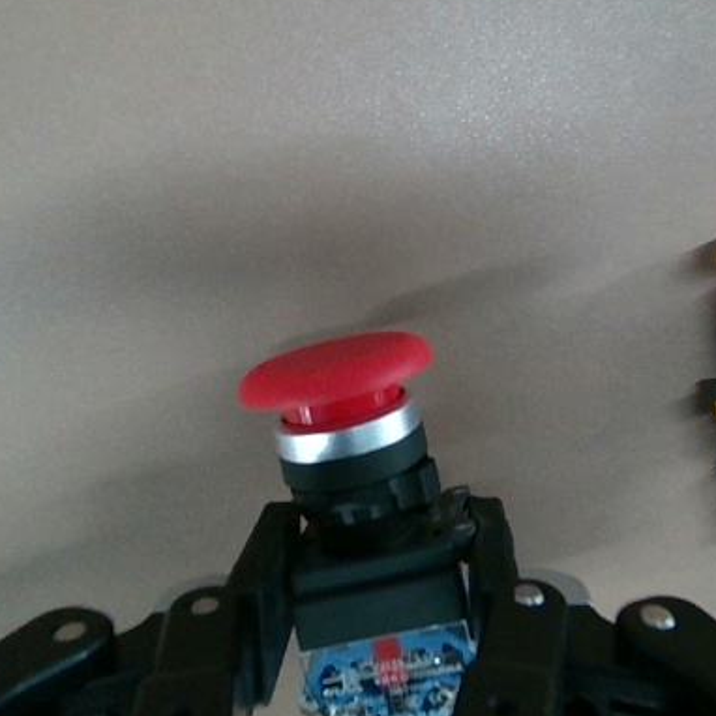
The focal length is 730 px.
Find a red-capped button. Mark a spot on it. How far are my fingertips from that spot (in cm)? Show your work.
Where the fingertips would meet: at (381, 538), depth ≈ 16.4 cm
Red-capped button: at (332, 385), depth ≈ 13.5 cm
Forward = object depth - fingertip depth = 13.5 - 16.4 = -2.9 cm
Right of the fingertips ≈ -0.7 cm
Down from the fingertips ≈ -3.9 cm
Straight-line distance = sqrt(forward^2 + right^2 + down^2) = sqrt((-2.9)^2 + (-0.7)^2 + (-3.9)^2) = 4.9 cm
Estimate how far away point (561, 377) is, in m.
0.183
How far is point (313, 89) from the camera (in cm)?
17.0
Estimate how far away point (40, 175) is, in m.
0.171
